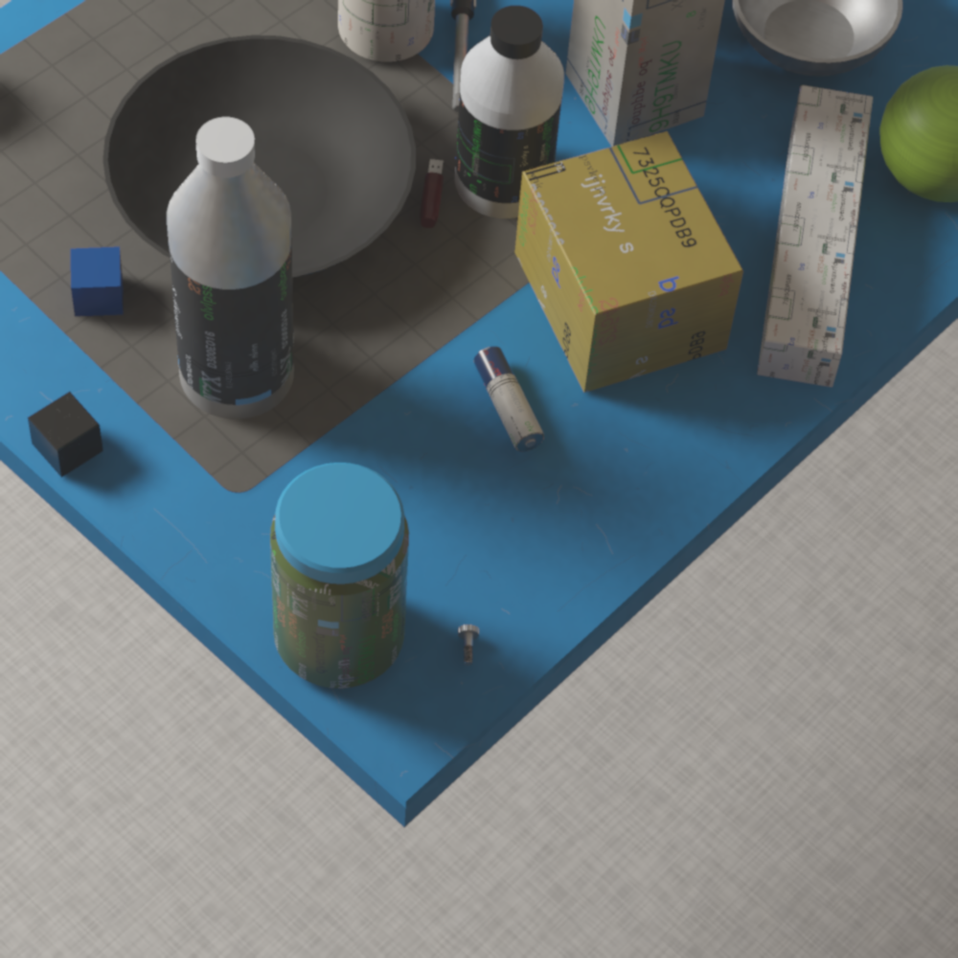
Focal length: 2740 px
<question>What's the range from the camera to the block near x=65, y=434? Use m.</question>
<answer>Its depth is about 1.55m.</answer>
<question>is the camera less than 3m away from the bottle near x=232, y=278</question>
<answer>Yes.</answer>
<question>Which one is deeper in the image, the jar near x=339, y=575 or the bowl near x=297, y=128?</question>
<answer>The bowl is more distant.</answer>
<question>Give the 3D distance separating the jar near x=339, y=575 and the bottle near x=232, y=278. Use m.</question>
<answer>About 0.19m, straight-line.</answer>
<question>Estimate the distance that separates the bowl near x=297, y=128 and the block near x=65, y=434. Use m.</question>
<answer>About 0.28m apart.</answer>
